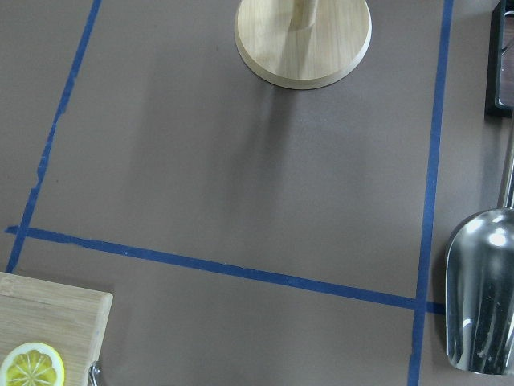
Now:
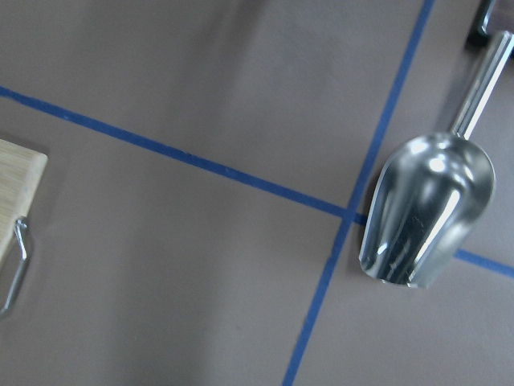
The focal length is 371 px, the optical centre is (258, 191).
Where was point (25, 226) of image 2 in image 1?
[98, 371]
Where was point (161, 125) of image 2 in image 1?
[216, 246]
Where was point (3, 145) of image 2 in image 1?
[71, 291]
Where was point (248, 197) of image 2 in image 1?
[313, 303]
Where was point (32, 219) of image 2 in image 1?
[103, 361]
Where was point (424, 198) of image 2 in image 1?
[494, 275]
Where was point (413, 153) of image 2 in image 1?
[469, 231]
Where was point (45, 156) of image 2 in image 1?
[111, 295]
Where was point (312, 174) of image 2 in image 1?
[372, 268]
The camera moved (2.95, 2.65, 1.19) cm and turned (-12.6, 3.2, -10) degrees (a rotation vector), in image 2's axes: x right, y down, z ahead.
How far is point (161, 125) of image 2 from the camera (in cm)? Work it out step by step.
Match in image 1: (216, 246)
Lens distortion: small
Without the rotation = (216, 246) rotated by (12.6, -3.2, 10) degrees = (193, 155)
Disparity in x = 193 - 161 = 32 px
Pixels from centre = 193 - 258 = -65 px
Depth = (focal length × move right - pixels from centre × move ahead) / disparity = (371 × 2.95 - (-65) × 1.19) / 32 = (1094.45 - (-77.35)) / 32 = 1171.8 / 32 = 36.6 cm
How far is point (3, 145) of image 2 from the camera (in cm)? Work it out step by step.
Match in image 1: (71, 291)
Lens distortion: small
Without the rotation = (71, 291) rotated by (12.6, -3.2, 10) degrees = (42, 174)
Disparity in x = 42 - 3 = 39 px
Pixels from centre = 42 - 258 = -216 px
Depth = (focal length × move right - pixels from centre × move ahead) / disparity = (371 × 2.95 - (-216) × 1.19) / 39 = (1094.45 - (-257.04)) / 39 = 1351.49 / 39 = 34.7 cm
